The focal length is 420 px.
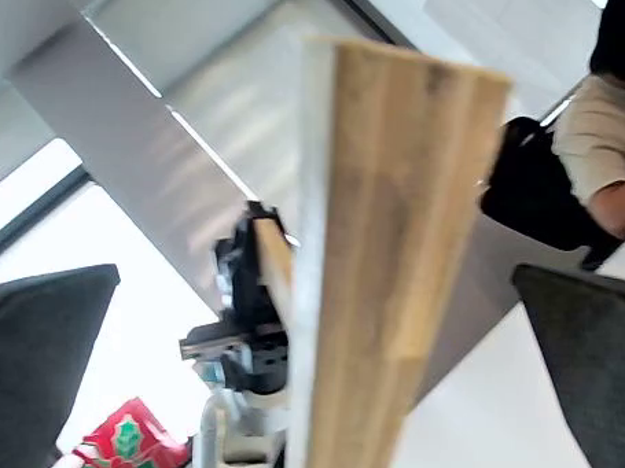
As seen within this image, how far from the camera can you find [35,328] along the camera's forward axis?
6.4 cm

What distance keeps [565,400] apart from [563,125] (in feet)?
3.612

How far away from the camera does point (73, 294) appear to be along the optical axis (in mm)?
75

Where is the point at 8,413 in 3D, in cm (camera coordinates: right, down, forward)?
(-4.4, 2.6, 5.8)

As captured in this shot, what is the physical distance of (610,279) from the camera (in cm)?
7.3

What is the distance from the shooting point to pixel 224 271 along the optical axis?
0.896 feet

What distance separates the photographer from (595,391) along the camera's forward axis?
0.234ft

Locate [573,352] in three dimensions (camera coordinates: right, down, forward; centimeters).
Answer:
(4.8, 2.2, 7.7)

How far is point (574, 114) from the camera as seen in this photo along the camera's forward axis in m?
0.987

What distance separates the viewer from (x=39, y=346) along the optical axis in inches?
2.56

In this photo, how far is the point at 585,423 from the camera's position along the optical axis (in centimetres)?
7.5

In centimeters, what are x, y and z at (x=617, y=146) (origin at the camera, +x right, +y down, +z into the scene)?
(65.2, -18.6, 92.4)

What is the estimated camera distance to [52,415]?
0.067 m
